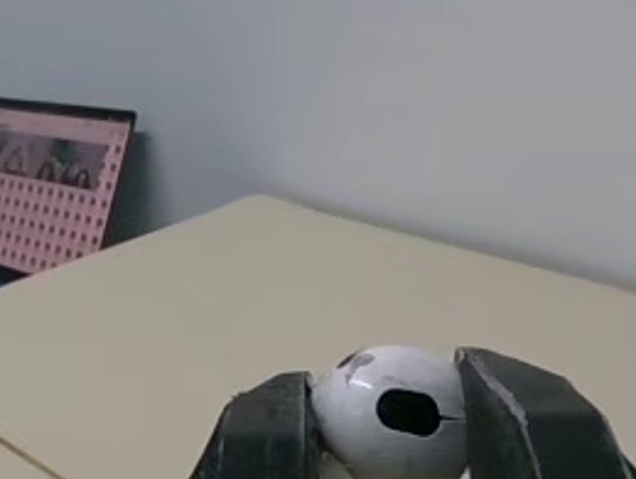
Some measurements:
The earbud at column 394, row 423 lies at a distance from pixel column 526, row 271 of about 0.614 meters.
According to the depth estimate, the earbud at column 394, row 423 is 0.094 meters from the camera.
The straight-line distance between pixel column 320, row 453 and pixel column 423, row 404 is 0.011 meters.
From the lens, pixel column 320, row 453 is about 0.094 meters away.
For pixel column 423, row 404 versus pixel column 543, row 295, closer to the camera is pixel column 423, row 404.
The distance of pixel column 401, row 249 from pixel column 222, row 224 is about 0.160 meters.
